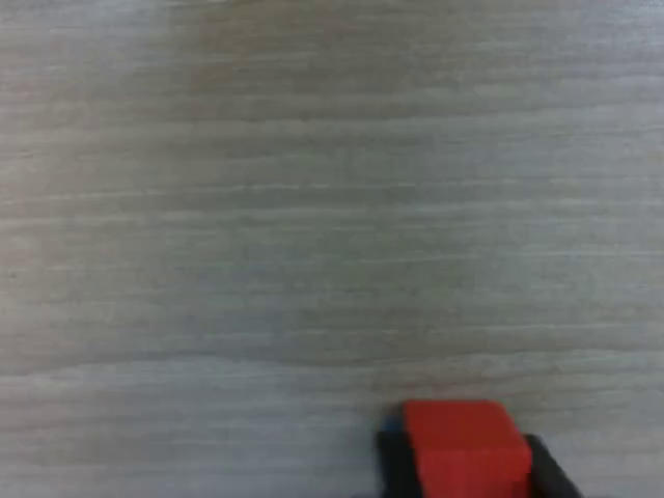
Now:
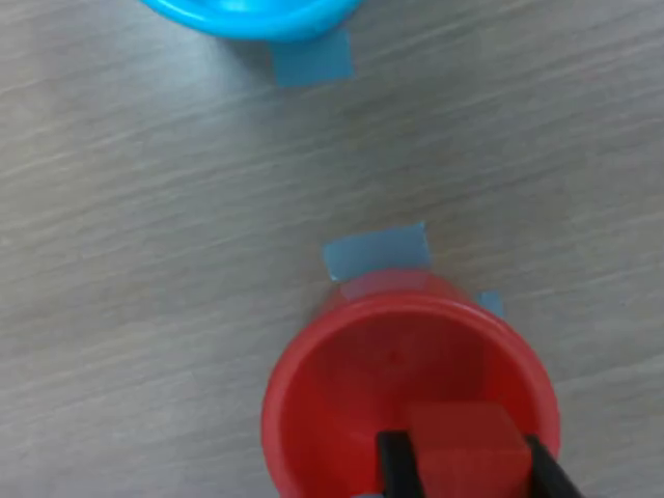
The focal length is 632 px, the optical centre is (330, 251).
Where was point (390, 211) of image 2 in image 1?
out of view
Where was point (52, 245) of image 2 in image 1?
out of view
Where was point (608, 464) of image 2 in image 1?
out of view
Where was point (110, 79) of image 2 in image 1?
out of view
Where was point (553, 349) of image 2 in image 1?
out of view
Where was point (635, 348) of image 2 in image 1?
[30, 349]
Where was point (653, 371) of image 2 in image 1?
[56, 392]
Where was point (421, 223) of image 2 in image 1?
out of view
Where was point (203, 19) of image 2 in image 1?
out of view
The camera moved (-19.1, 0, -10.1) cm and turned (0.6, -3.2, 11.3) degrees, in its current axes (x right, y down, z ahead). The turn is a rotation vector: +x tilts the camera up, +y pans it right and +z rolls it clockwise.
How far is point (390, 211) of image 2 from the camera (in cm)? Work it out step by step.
Match in image 1: out of view, so can't triangulate
Depth by eye ≈ 26.6 cm
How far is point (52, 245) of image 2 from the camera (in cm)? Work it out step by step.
Match in image 1: out of view, so can't triangulate
Depth by eye ≈ 27.7 cm
